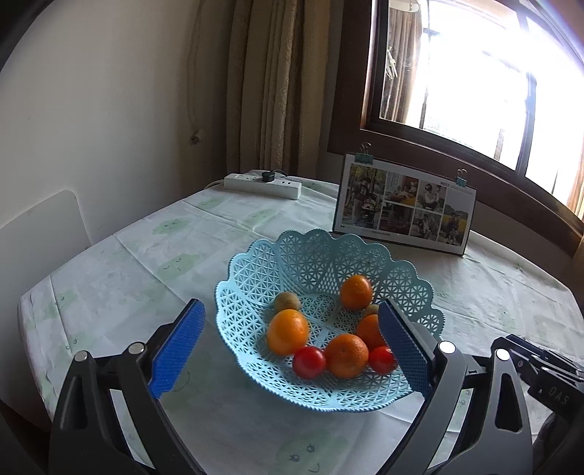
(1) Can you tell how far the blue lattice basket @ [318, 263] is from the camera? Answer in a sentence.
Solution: That's 0.280 meters.
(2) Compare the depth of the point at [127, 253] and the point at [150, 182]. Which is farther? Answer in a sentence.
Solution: The point at [150, 182] sits farther back.
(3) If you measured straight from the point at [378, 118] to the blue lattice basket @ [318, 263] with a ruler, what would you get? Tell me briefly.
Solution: Roughly 0.802 meters.
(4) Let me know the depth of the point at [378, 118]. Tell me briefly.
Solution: Around 0.781 meters.
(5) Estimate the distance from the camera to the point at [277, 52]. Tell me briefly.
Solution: Depth: 0.559 meters.
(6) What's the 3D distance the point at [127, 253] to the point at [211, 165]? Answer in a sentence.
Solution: The distance is about 0.627 meters.
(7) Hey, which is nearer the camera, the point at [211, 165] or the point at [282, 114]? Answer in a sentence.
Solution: It looks like the point at [282, 114] is nearer.
